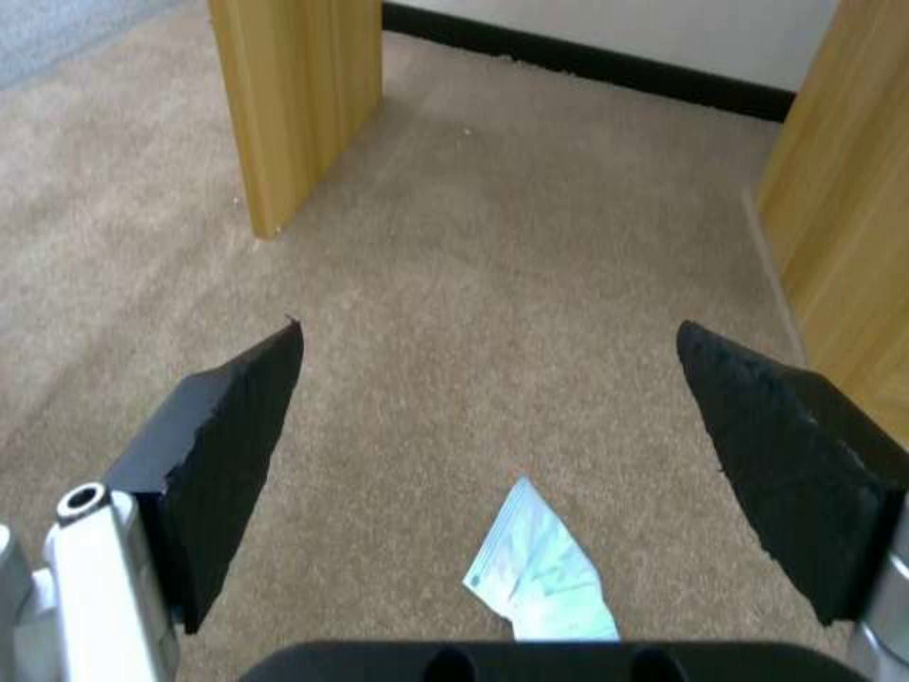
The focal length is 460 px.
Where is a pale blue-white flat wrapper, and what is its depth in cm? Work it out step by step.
Position in the image: (540, 574)
Edges: (499, 616), (581, 549)
Size in pixels = sqrt((581 - 499)**2 + (616 - 549)**2) = 106 px
Actual size ~ 7.8 cm
Depth = focal length * actual size / size in pixels = 460 * 7.8 / 106 = 33.8 cm
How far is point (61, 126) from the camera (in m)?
0.705
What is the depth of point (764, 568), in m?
0.386
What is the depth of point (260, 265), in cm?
55.7
